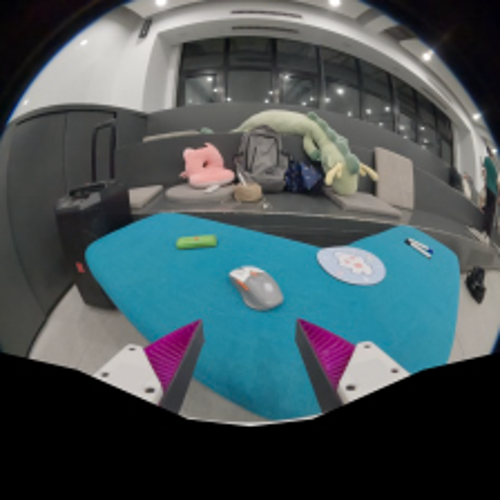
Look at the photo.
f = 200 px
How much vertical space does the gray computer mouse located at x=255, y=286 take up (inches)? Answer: 1.4 inches
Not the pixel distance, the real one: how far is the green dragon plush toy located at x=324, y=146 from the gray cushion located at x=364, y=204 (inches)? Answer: 17.5 inches
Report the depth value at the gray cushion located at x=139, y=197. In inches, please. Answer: 38.0 inches
